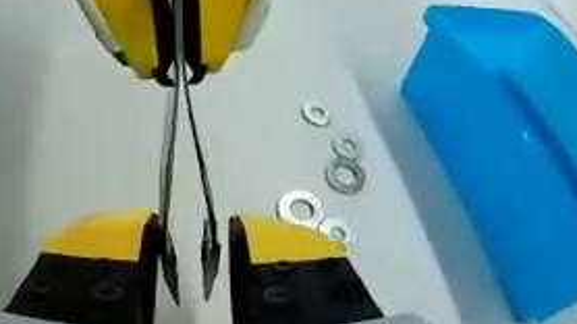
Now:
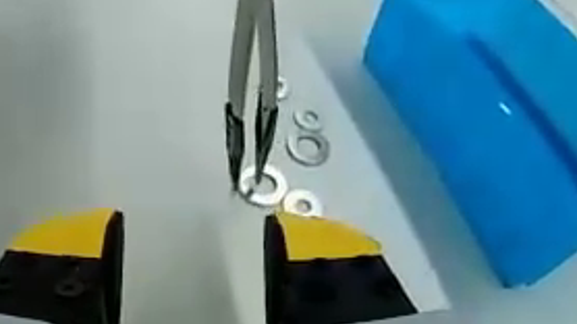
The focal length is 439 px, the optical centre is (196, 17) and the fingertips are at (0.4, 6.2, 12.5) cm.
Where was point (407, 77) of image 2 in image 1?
[442, 111]
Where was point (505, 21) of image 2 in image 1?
[535, 60]
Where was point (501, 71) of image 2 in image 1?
[529, 110]
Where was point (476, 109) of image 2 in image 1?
[503, 147]
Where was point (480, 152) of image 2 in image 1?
[505, 190]
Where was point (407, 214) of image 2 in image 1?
[434, 248]
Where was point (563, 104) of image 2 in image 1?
out of view
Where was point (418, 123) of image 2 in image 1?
[449, 158]
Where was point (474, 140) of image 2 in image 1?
[500, 178]
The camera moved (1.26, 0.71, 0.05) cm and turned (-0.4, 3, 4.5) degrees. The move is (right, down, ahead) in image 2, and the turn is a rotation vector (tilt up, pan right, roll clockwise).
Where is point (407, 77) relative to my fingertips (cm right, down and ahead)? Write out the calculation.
Same point in image 1: (442, 111)
Lens distortion: too large to triangulate
Estimated depth ≈ 19.6 cm
Right of the camera ≈ 10.3 cm
Down from the camera ≈ 3.0 cm
Offset = (right, down, depth) − fingertips = (10.3, 3.0, 19.6) − (0.4, 6.2, 12.5) = (9.9, -3.2, 7.1) cm
Between the fingers? no
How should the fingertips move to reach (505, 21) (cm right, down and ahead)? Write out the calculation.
Same point in image 1: (535, 60)
Lens distortion: too large to triangulate
Estimated depth ≈ 23.8 cm
Right of the camera ≈ 20.4 cm
Down from the camera ≈ 0.3 cm
Offset = (right, down, depth) − fingertips = (20.4, 0.3, 23.8) − (0.4, 6.2, 12.5) = (20.0, -5.9, 11.3) cm
Between the fingers? no
